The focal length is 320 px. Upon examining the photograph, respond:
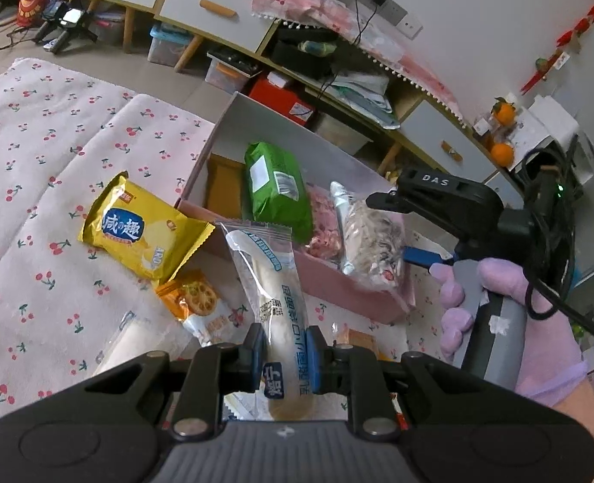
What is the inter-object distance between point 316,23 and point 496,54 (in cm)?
82.3

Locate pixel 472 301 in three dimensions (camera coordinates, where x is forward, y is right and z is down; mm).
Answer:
(196, 122, 40)

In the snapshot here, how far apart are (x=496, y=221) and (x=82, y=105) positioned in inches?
15.99

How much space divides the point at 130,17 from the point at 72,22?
8.39 inches

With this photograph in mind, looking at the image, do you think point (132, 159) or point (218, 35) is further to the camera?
point (218, 35)

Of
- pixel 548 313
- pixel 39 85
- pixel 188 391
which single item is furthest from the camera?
pixel 39 85

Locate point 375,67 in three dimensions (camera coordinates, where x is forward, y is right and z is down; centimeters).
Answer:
(98.0, 27.6, -60.9)

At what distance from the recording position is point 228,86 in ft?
3.36

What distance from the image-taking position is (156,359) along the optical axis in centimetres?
8.4

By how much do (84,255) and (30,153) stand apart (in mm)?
128

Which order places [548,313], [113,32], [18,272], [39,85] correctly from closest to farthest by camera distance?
[548,313], [18,272], [39,85], [113,32]

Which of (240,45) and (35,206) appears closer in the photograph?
(35,206)

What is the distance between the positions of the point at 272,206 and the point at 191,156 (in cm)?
11.4

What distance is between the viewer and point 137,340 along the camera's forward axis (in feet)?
0.58

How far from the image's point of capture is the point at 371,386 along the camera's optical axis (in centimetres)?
7.5

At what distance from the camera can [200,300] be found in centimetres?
21.5

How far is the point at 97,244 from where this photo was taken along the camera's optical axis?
8.03 inches

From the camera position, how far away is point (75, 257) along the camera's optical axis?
19.6 cm

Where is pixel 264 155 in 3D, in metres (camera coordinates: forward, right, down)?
(0.308, -0.031, -0.085)

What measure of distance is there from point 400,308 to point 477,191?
6.08 inches

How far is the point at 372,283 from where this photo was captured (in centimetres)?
30.6

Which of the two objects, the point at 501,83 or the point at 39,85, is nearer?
the point at 39,85

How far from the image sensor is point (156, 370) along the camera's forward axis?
78 millimetres
